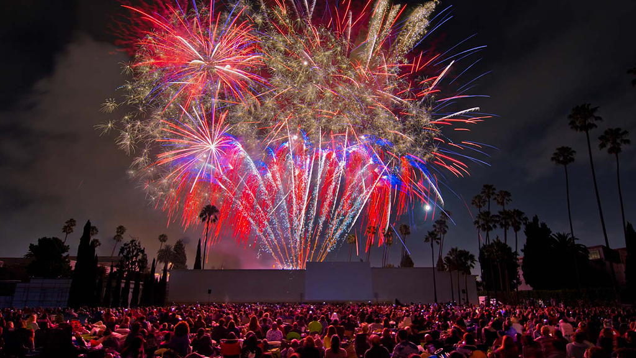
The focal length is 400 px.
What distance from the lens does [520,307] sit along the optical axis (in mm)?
42531

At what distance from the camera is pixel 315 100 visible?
2833cm

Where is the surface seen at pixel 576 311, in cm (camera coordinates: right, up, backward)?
(1943, -994, -3033)

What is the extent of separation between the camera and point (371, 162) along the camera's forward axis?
31.3m

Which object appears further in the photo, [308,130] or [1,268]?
[1,268]

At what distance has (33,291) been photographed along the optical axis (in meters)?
50.5

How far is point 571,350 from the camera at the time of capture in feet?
27.7

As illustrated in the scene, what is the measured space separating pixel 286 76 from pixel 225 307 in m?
18.9

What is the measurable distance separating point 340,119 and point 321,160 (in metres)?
4.65

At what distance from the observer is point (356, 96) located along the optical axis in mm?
26953

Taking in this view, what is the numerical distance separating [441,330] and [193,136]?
2099cm

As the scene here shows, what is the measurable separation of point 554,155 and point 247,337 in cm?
5859

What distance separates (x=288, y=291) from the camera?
2154 inches

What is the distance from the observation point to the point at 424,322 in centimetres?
1808

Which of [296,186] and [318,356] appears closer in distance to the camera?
[318,356]

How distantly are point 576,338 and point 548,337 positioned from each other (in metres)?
0.59

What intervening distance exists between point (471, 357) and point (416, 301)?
51.9m

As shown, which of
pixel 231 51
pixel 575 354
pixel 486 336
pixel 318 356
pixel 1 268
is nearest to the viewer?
pixel 318 356

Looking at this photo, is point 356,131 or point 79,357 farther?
point 356,131

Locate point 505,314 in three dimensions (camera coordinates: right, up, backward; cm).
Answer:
(1127, -810, -2416)

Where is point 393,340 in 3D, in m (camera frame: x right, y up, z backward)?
(1.80, -3.85, -9.63)

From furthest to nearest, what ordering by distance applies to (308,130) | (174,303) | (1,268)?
(1,268) > (174,303) > (308,130)

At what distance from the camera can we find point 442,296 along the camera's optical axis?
57.3m
